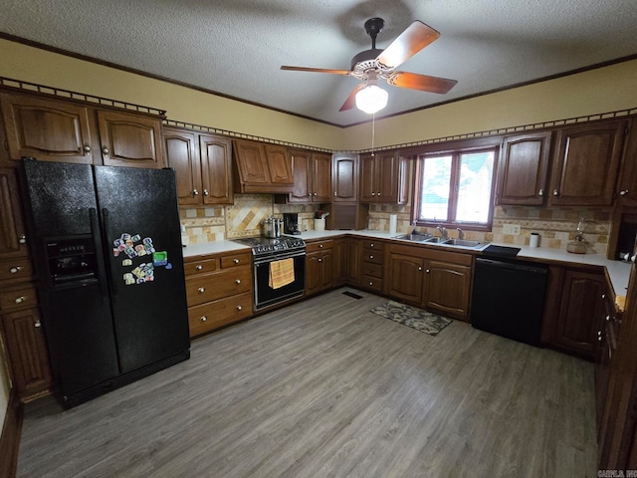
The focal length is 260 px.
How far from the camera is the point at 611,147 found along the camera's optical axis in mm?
2285

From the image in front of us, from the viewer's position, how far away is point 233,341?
8.78 ft

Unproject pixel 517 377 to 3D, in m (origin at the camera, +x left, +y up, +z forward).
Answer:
(-1.60, -1.12, 2.12)

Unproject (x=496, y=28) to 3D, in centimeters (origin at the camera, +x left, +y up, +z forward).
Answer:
(-140, 166, 206)

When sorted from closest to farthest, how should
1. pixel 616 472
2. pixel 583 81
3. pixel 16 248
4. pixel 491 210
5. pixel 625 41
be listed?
pixel 616 472 → pixel 16 248 → pixel 625 41 → pixel 583 81 → pixel 491 210

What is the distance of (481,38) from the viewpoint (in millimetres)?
2205

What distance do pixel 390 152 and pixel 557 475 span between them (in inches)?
139

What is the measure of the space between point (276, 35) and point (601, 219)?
3.50 meters

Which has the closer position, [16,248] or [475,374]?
[16,248]

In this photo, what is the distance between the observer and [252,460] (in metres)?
1.48

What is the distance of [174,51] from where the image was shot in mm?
2316

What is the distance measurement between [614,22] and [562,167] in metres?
1.09

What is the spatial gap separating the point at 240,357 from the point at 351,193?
2.87 metres

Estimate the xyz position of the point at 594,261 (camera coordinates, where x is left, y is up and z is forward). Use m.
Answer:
(-2.42, -0.20, 2.30)

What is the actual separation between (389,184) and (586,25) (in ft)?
7.53

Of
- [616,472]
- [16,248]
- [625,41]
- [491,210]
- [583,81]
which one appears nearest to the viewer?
[616,472]

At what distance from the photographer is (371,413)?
5.89ft

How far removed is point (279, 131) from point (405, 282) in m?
2.73

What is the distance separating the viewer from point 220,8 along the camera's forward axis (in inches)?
74.9

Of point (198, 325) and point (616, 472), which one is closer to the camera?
point (616, 472)

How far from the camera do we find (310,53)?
2453 mm

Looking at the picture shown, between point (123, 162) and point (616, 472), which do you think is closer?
point (616, 472)

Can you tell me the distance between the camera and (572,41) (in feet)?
7.02
